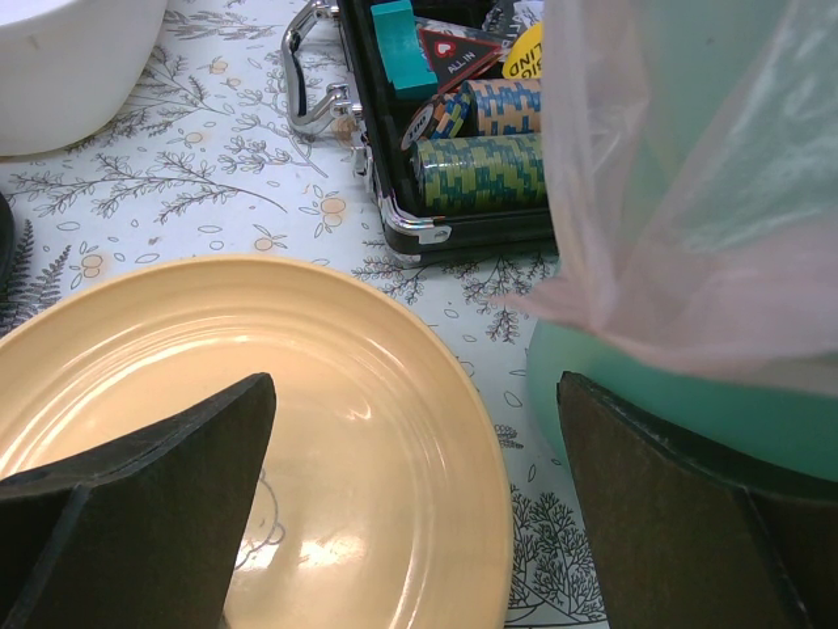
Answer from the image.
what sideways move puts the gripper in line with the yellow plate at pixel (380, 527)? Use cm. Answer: left 1.3
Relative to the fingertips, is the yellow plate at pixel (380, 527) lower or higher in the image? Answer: lower
